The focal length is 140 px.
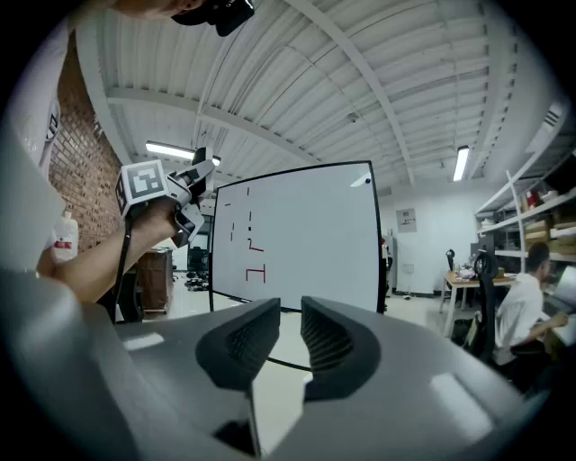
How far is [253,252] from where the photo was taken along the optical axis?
2.886 ft

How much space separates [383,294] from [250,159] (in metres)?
2.95

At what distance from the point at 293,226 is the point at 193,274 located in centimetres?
518.1

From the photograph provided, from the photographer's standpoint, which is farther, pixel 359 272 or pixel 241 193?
pixel 241 193

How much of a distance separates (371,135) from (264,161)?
80.59 inches

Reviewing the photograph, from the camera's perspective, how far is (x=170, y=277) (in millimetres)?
2164

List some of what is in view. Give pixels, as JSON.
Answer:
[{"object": "brick wall", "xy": [85, 162]}]

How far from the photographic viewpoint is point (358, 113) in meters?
1.38

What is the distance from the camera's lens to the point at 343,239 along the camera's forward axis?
0.70m

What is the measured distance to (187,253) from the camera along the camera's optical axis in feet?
15.08

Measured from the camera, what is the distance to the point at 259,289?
0.83m

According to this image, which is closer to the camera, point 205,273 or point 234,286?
point 234,286

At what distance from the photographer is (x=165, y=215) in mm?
190

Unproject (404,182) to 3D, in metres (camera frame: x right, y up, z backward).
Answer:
(3.176, 1.328, -2.979)

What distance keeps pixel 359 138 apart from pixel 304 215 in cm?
206.8

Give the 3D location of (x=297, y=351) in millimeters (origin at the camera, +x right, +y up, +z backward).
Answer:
(92, -1414, -1272)

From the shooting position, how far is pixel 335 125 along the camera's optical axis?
1.65 meters

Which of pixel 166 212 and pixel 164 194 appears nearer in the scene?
pixel 164 194
